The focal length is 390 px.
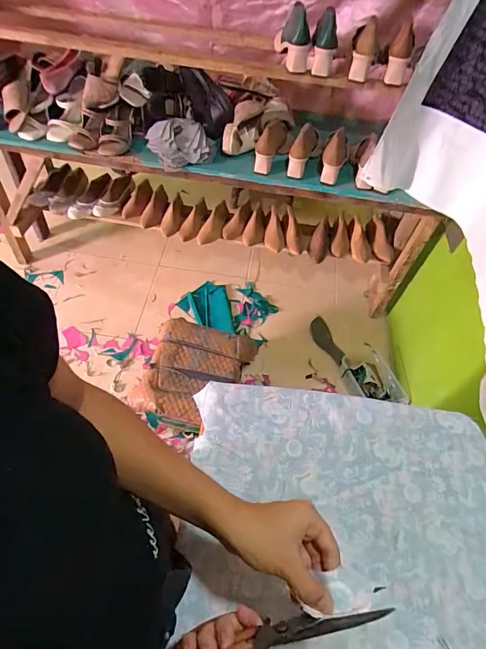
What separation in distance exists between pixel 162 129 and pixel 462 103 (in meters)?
0.85

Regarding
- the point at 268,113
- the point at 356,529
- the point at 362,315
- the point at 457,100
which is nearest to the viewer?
the point at 356,529

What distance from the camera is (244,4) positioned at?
126.7 centimetres

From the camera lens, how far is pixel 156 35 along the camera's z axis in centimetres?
120.2

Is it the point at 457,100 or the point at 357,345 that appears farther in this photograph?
the point at 357,345

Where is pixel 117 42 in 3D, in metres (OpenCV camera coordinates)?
(-0.395, -0.886, 1.224)

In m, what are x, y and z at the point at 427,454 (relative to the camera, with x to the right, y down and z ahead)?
(0.298, 0.210, 0.630)

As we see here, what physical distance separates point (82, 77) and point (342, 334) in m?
1.30

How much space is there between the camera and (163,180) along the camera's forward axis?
65.82 inches

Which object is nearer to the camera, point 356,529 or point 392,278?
point 356,529

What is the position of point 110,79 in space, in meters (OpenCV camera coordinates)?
(-0.425, -0.783, 1.245)

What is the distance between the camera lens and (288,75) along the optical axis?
108.4cm

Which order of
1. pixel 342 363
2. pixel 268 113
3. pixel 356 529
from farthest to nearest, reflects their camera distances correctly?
pixel 342 363 > pixel 268 113 > pixel 356 529

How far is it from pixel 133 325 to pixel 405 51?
4.184 feet

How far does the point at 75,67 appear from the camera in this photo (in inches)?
48.73

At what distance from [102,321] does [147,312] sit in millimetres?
183

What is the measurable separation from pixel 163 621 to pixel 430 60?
1.26m

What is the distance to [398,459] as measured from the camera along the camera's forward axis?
0.62m

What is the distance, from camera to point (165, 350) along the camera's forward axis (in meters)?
1.22

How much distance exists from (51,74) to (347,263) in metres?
1.33

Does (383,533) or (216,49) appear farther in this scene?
(216,49)

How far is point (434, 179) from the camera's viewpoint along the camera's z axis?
1.19 meters

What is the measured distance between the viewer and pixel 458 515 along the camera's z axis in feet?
1.91
